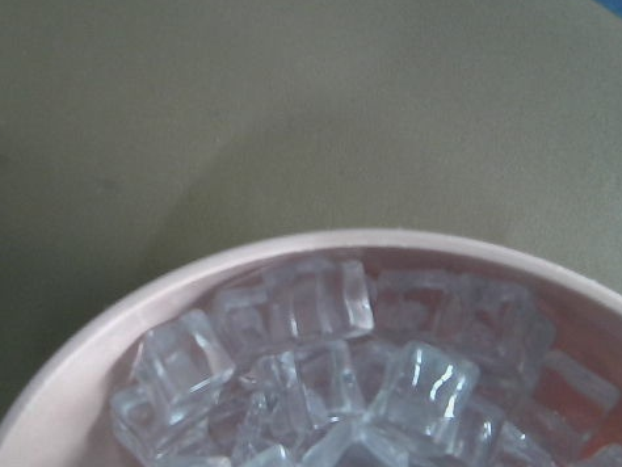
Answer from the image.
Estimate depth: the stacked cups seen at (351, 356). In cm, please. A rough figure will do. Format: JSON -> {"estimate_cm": null}
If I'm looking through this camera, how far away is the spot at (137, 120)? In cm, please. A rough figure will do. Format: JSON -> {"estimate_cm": 23}
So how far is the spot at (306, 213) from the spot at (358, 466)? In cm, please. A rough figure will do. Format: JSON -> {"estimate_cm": 10}
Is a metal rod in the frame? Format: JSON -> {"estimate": false}
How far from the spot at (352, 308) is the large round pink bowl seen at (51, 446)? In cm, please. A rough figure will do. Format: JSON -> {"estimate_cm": 9}
